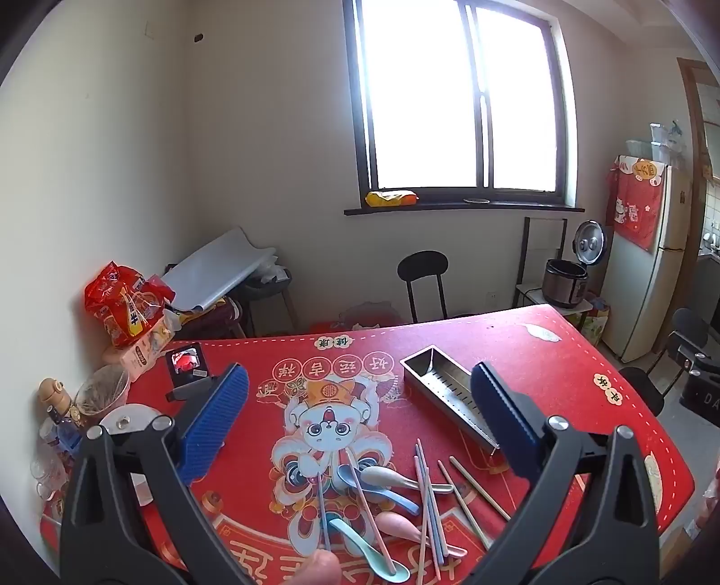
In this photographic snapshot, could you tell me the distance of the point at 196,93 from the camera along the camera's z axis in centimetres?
97.7

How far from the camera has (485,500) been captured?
30.8 cm

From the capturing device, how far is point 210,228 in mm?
1309

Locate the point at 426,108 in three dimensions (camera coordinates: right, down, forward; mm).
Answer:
(362, -978, 1240)

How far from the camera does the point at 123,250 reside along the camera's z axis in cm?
70.3

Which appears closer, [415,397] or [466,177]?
[415,397]

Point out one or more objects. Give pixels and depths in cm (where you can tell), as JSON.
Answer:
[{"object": "red printed table mat", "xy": [517, 342], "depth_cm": 64.8}, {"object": "glass bowl", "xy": [101, 391]}, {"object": "red snack bag", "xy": [126, 301], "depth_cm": 57.0}, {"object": "handle", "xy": [389, 497], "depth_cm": 32.8}]

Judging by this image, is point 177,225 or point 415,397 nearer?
point 415,397

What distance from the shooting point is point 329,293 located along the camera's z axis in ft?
4.924

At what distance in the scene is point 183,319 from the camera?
821mm

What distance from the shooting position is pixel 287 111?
1109 mm

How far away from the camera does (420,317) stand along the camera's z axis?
63.58 inches

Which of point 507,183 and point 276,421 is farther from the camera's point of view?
point 507,183

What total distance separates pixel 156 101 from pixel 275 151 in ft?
2.219

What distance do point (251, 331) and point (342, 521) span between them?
1057mm

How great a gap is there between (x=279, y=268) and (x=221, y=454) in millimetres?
918

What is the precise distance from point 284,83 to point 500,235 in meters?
1.426

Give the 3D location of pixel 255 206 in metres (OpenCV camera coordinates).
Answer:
(-0.525, -0.417, 1.288)
